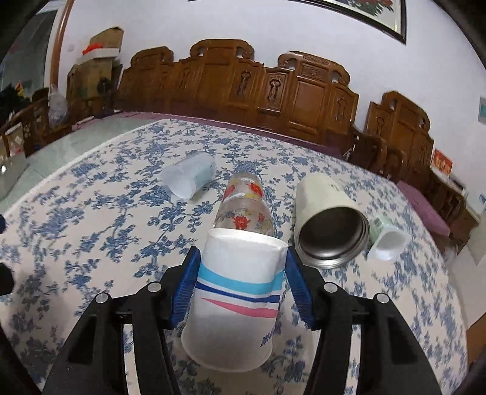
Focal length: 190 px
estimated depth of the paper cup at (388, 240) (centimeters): 21.6
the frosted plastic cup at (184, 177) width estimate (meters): 0.052
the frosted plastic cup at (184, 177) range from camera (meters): 0.263
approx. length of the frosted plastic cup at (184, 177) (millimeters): 84
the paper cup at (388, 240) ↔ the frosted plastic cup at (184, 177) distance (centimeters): 32.5
